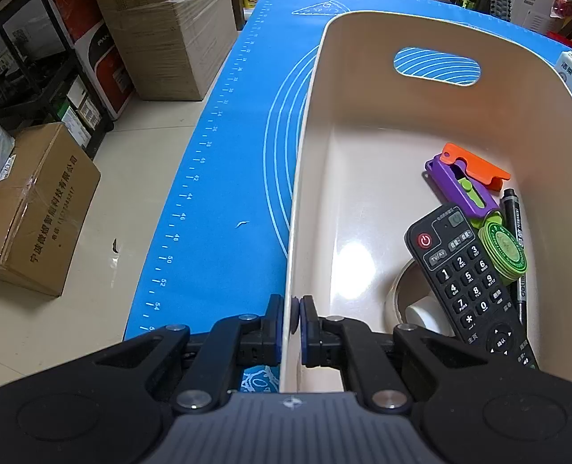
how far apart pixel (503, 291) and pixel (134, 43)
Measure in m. 1.017 metres
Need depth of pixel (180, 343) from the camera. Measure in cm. 8.4 centimetres
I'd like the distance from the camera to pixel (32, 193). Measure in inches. 23.6 inches
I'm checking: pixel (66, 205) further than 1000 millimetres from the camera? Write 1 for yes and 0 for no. 0
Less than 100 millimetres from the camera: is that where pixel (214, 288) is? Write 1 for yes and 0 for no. 0
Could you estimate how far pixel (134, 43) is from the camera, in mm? 778 millimetres
